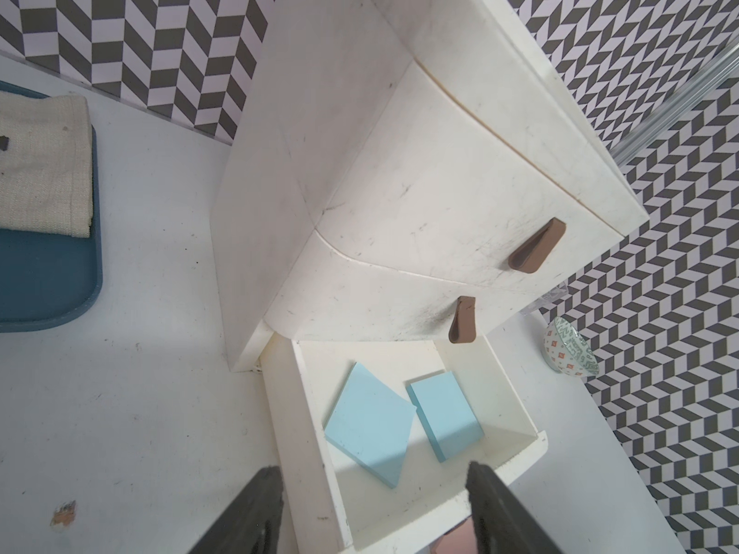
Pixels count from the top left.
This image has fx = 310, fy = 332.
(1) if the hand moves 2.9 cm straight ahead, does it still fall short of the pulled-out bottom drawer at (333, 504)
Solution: Yes
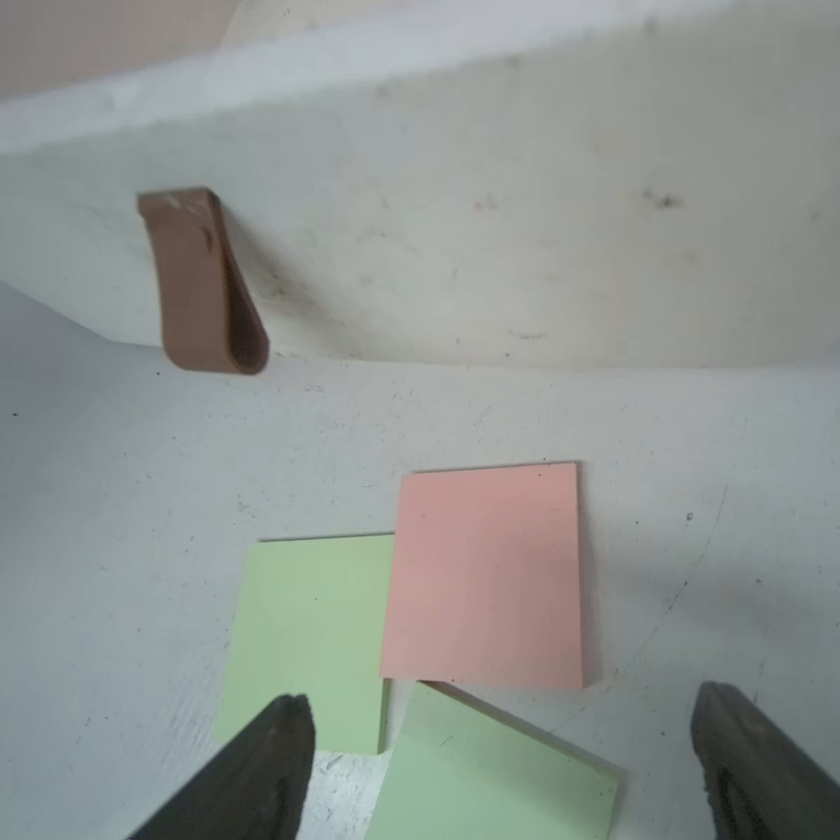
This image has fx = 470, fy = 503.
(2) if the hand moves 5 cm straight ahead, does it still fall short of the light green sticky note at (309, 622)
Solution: Yes
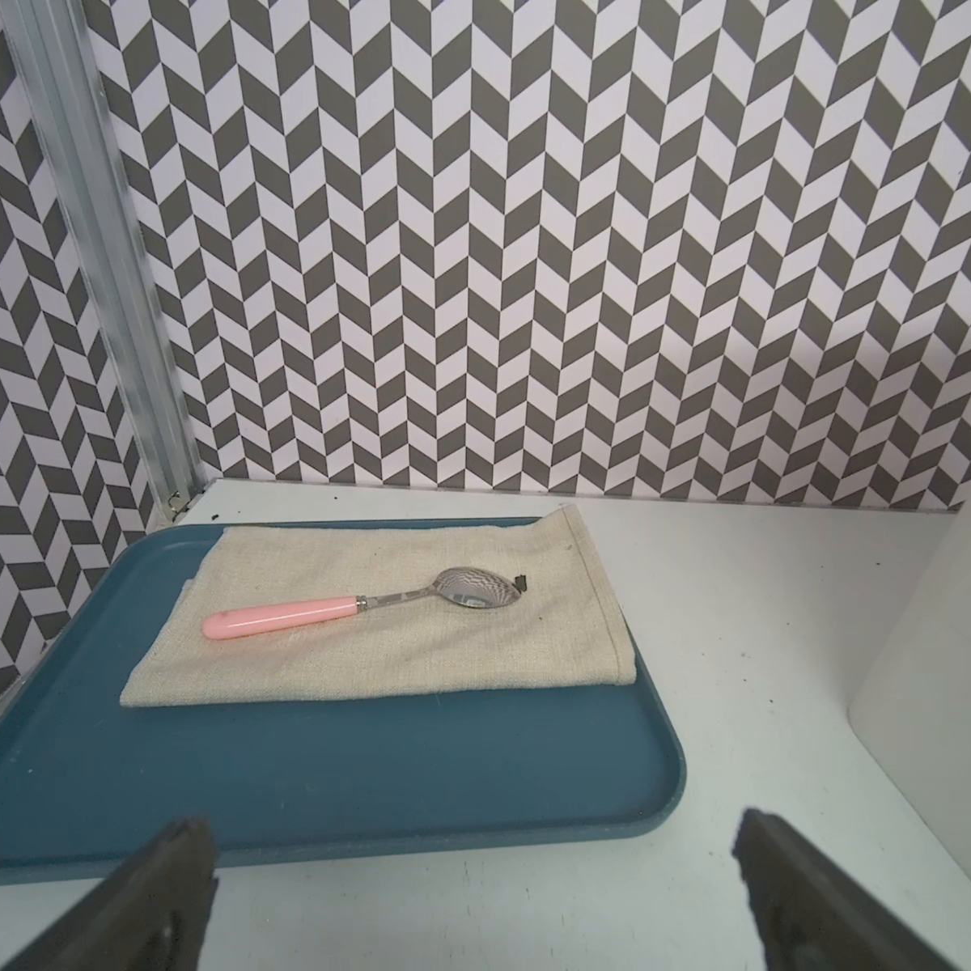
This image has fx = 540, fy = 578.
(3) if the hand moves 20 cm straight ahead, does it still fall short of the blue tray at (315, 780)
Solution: No
